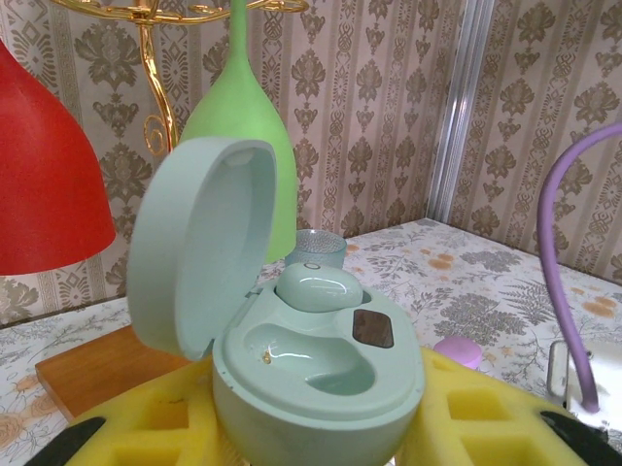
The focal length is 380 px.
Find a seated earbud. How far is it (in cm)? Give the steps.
Pixel: (309, 286)
Edges: (276, 287), (362, 287)
Apparent size = 362 - 276 = 86 px
True size ≈ 2.0 cm
Distance = focal length * true size / apparent size = 380 * 2.0 / 86 = 8.8 cm
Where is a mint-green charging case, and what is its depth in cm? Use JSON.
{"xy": [314, 392], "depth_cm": 5.7}
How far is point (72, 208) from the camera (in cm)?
21.4
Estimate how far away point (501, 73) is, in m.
0.787
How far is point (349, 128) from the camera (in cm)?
68.5
